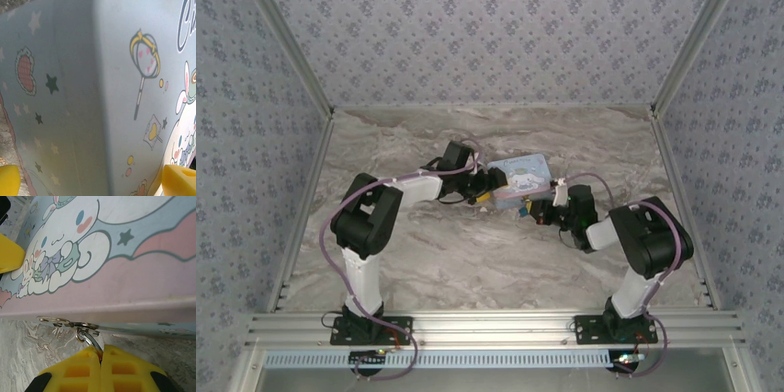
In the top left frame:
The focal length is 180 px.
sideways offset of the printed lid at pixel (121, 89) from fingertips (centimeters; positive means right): +0.9
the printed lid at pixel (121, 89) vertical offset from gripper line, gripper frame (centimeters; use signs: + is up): +5.3
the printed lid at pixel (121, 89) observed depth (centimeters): 5.4
